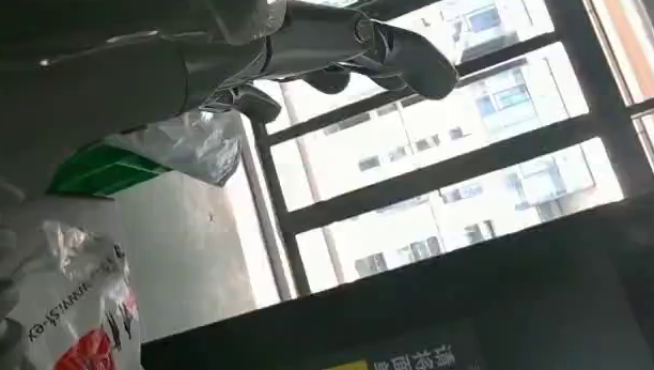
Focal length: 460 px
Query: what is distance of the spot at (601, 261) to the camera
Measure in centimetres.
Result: It's about 29.6 centimetres away.
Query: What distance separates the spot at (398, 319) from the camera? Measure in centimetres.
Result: I'd estimate 32.7 centimetres.
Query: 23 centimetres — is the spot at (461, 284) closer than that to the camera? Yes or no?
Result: No
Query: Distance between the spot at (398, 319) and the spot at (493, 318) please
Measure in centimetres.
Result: They're about 6.6 centimetres apart.
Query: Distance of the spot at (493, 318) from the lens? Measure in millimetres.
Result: The spot at (493, 318) sits about 311 millimetres away.
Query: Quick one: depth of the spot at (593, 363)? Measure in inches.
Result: I'd estimate 11.6 inches.
